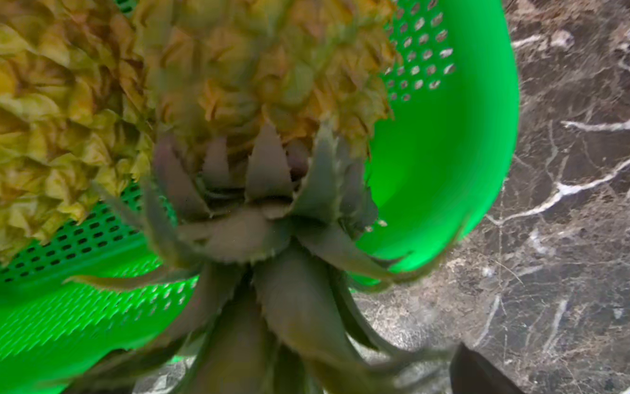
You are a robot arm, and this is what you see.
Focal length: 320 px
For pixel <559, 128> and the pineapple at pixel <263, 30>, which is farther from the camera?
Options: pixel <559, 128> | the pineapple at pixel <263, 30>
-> pixel <559, 128>
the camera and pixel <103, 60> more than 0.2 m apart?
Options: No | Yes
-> No
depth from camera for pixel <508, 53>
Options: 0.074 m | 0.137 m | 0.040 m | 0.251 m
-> 0.137 m
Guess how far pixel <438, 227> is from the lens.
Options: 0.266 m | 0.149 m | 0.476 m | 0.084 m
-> 0.149 m
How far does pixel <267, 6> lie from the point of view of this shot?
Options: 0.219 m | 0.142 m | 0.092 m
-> 0.092 m
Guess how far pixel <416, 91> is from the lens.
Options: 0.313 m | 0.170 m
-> 0.170 m
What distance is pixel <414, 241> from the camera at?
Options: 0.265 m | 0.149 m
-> 0.149 m
